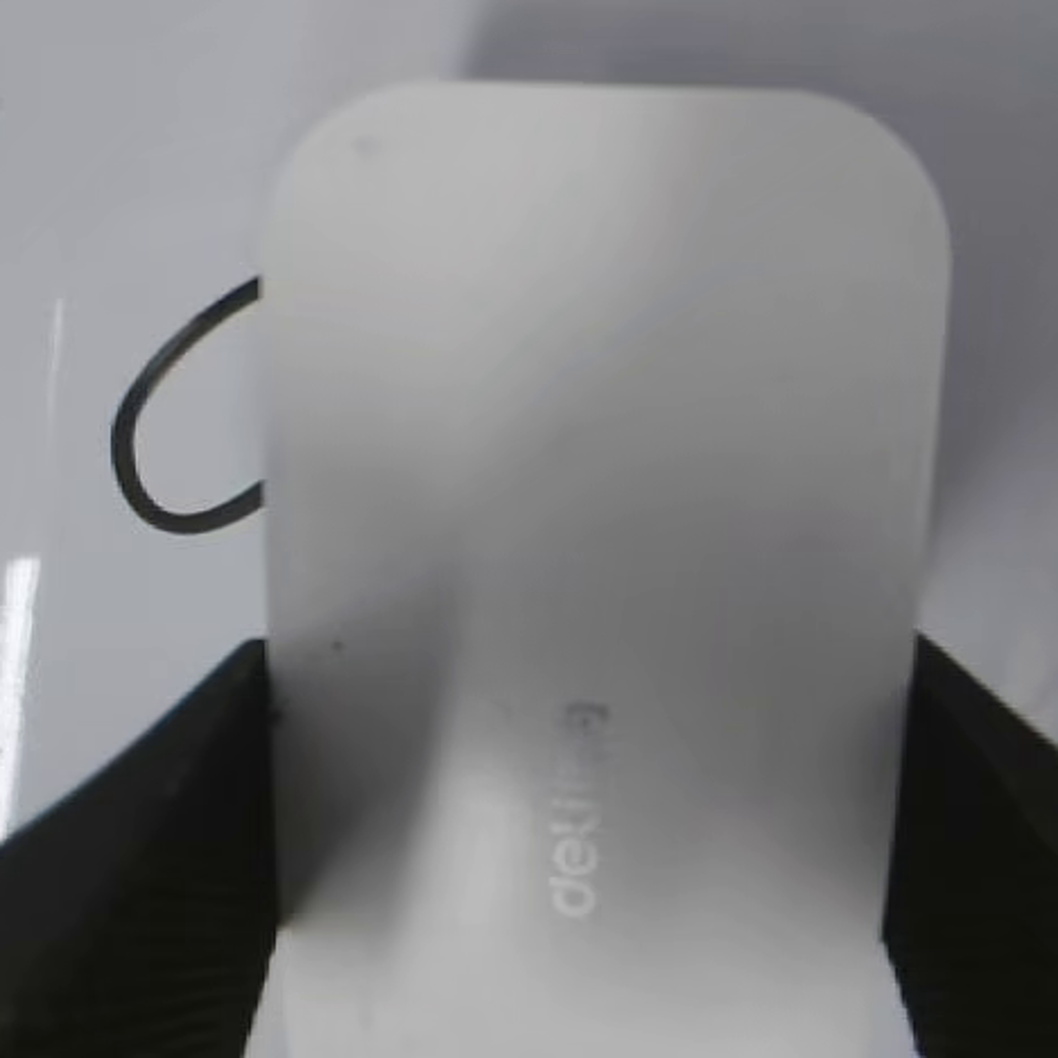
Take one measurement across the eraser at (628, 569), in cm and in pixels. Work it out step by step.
True size ≈ 6.2 cm
Edge pixels: (270, 569), (921, 569)
Size in the image = 921 - 270 = 651 px
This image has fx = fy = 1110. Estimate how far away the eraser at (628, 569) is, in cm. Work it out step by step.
Distance from the camera = focal length × true size / size in the image = 1110 × 6.2 / 651 = 10.6 cm
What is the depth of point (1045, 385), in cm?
15.3
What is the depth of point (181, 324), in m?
0.171
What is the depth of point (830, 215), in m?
0.101
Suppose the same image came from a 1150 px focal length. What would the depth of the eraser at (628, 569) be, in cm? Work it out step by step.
Distance from the camera = focal length × true size / size in the image = 1150 × 6.2 / 651 = 11.0 cm
